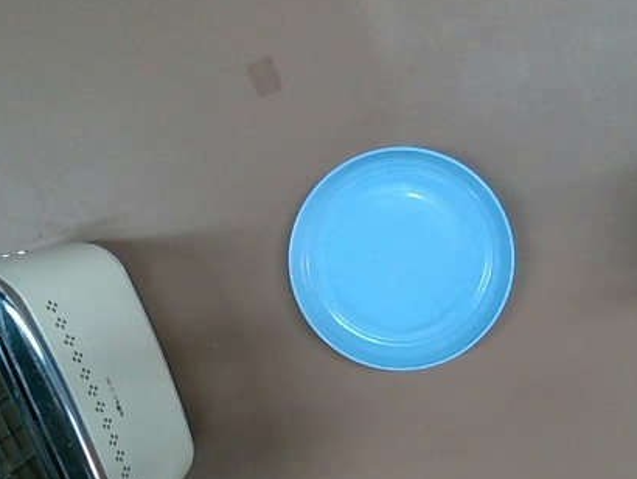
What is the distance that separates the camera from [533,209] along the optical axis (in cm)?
53.4

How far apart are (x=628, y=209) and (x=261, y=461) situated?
0.419 m

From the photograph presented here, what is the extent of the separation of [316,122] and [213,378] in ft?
0.851

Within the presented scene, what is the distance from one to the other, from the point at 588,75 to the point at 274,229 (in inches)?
12.10

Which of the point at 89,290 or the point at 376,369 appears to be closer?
the point at 89,290

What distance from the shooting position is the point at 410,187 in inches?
21.01

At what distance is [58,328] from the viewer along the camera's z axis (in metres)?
0.424

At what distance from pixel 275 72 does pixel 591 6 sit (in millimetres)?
276

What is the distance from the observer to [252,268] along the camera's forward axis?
565 mm

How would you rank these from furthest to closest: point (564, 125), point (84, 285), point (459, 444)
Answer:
point (459, 444) → point (564, 125) → point (84, 285)

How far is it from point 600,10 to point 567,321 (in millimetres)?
272

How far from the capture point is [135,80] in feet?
1.835

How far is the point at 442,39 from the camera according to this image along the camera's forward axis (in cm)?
52.9

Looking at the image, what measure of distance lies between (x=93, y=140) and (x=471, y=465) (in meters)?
0.468

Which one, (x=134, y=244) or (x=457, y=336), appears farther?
(x=134, y=244)

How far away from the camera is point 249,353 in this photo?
573 millimetres

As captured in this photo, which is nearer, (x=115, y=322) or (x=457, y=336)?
(x=115, y=322)

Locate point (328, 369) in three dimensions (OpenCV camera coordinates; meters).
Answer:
(0.010, 0.124, 0.567)

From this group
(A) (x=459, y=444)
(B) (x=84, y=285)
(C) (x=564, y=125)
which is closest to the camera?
(B) (x=84, y=285)

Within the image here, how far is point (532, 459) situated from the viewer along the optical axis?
21.86 inches

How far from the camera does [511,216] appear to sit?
21.15 inches

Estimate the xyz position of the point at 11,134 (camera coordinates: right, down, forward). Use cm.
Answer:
(-27.8, -9.4, 57.6)

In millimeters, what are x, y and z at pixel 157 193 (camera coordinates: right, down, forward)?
(-146, -41, 567)
